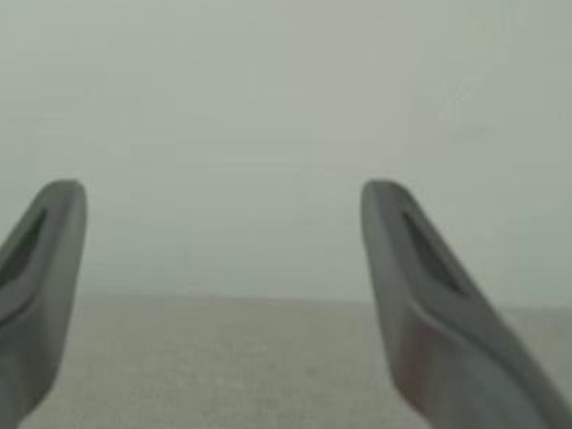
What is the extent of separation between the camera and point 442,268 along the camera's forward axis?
9.2cm

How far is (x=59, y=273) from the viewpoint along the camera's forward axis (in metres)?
0.092

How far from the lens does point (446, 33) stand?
595mm

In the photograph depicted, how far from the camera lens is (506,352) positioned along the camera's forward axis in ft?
0.260

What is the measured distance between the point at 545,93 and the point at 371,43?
0.506 ft

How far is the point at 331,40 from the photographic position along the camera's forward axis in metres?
0.602

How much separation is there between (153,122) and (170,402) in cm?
33.1

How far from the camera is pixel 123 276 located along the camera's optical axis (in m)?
0.707

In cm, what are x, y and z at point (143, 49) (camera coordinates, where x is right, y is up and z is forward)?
(-12.8, 15.0, 61.2)

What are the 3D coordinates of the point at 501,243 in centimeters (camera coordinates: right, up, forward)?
(19.7, -2.5, 66.9)

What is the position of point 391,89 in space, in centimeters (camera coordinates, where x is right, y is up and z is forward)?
(9.1, 11.1, 61.6)

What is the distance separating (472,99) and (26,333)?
22.81 inches

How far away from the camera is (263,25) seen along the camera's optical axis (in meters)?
0.599

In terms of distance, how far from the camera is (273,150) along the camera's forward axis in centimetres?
64.5

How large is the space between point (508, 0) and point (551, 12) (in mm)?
36

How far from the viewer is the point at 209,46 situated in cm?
60.9
